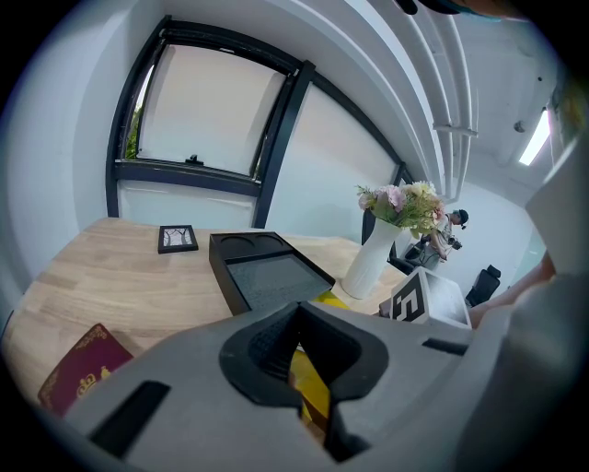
What's nearer the camera in this picture, the surface at (x=398, y=263) or the surface at (x=400, y=204)? surface at (x=400, y=204)
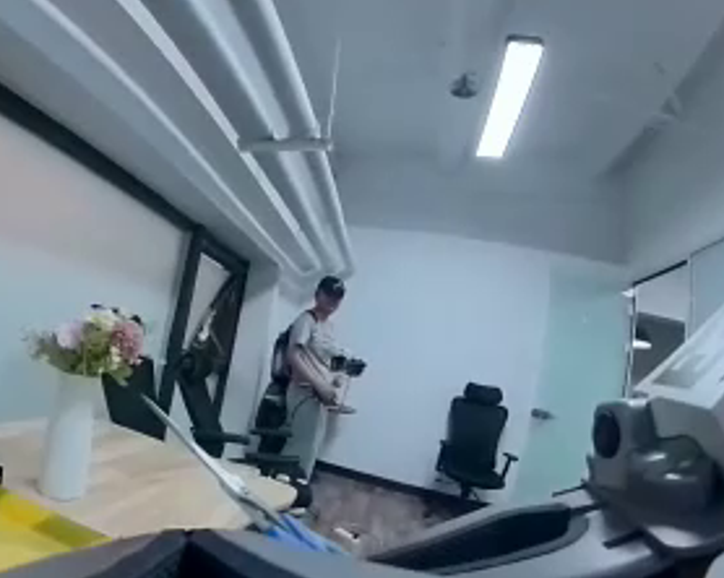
What's nearer the camera in this picture, the surface at (x=464, y=92) or the surface at (x=386, y=204)? surface at (x=464, y=92)
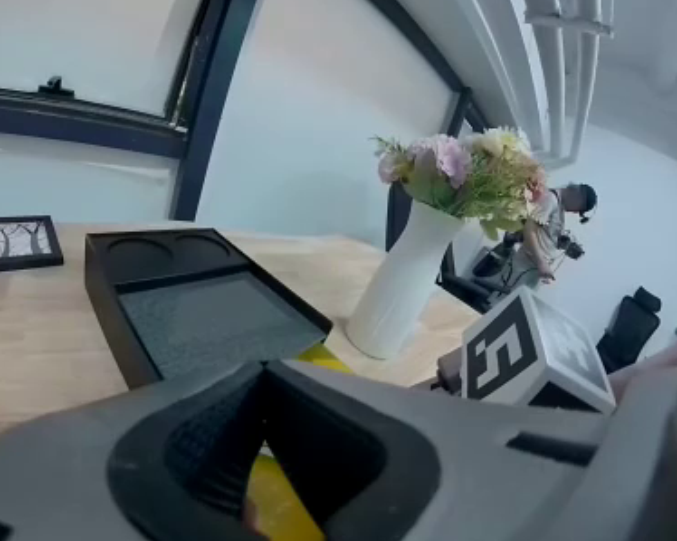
What's nearer the camera in this picture, the surface at (x=198, y=91) or the surface at (x=303, y=152)? surface at (x=198, y=91)
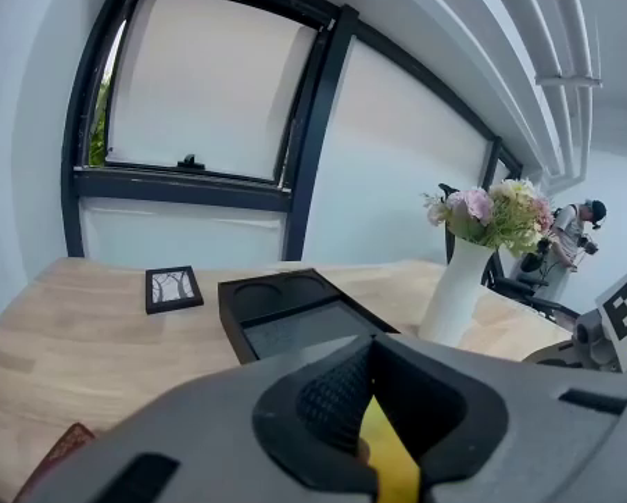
What's nearer the camera in this picture, the surface at (x=326, y=254) or the surface at (x=199, y=321)? surface at (x=199, y=321)
